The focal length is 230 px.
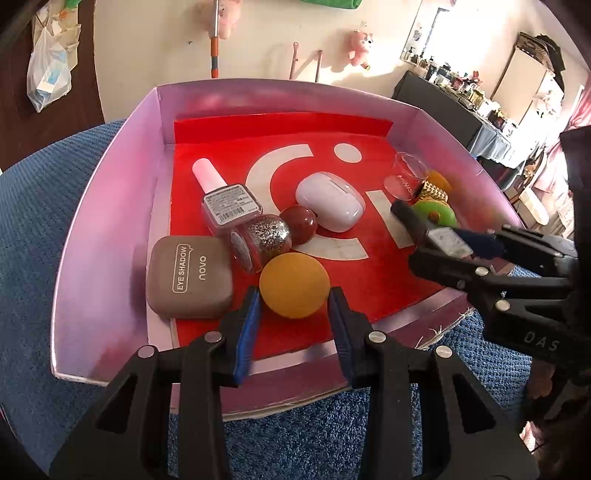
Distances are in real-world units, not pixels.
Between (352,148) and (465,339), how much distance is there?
0.23 meters

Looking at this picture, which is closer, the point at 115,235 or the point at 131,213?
the point at 115,235

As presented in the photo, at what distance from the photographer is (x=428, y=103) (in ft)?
3.33

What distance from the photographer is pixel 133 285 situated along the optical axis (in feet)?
0.34

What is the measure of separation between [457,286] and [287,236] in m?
0.10

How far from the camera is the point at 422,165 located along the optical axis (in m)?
0.26

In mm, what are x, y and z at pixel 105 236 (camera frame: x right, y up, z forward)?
(-93, 0, 84)

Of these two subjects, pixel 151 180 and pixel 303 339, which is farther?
pixel 151 180

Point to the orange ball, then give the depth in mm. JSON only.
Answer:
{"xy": [294, 286], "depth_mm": 116}

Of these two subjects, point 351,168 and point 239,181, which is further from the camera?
point 351,168

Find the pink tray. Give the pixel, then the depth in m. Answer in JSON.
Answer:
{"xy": [111, 207], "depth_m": 0.092}

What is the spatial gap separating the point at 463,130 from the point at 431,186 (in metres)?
1.13

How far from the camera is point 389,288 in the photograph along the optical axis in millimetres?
151

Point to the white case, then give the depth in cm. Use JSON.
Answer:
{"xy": [330, 207], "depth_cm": 15.6}

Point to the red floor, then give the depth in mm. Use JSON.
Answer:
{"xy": [369, 273], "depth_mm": 156}

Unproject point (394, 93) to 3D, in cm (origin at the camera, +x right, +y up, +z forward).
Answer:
(69.5, 98.3, 123.5)

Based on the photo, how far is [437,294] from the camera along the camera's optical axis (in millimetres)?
155

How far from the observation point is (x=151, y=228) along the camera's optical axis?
141mm

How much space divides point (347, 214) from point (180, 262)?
0.369ft

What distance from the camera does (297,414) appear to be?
95 mm

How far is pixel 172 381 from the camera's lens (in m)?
0.06
